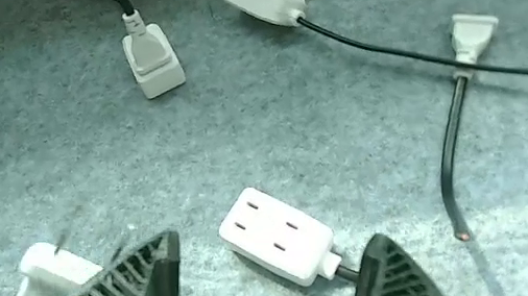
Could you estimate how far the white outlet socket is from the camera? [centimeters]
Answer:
21.7
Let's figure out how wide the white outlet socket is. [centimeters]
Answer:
3.1
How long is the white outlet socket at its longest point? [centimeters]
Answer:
5.6
